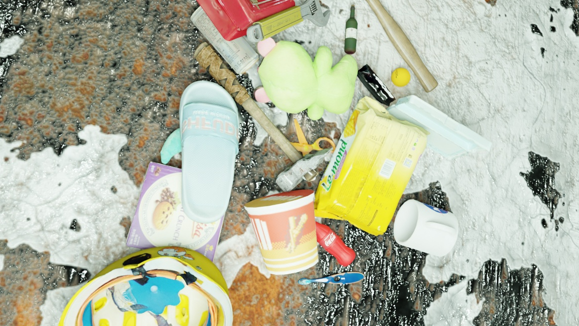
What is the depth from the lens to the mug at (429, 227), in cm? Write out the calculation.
Edge pixels: (395, 218), (456, 238)
Real size across the view ≈ 12.7 cm
Size in pixels = √((456 − 395)² + (238 − 218)²) = 64 px
Focal length ≈ 460 px
Distance = focal length × real size / size in pixels = 460 × 12.7 / 64 = 91.3 cm
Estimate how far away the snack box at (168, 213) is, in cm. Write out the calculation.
Edge pixels: (137, 203), (222, 224)
Real size across the view ≈ 15.1 cm
Size in pixels = √((222 − 137)² + (224 − 203)²) = 88 px
Distance = focal length × real size / size in pixels = 460 × 15.1 / 88 = 78.9 cm
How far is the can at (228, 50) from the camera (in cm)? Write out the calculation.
Edge pixels: (197, 7), (251, 67)
Real size across the view ≈ 14.8 cm
Size in pixels = √((251 − 197)² + (67 − 7)²) = 81 px
Distance = focal length × real size / size in pixels = 460 × 14.8 / 81 = 84.0 cm
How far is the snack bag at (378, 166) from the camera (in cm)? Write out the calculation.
Edge pixels: (377, 101), (323, 218)
Real size across the view ≈ 24.5 cm
Size in pixels = √((377 − 323)² + (218 − 101)²) = 129 px
Distance = focal length × real size / size in pixels = 460 × 24.5 / 129 = 87.4 cm
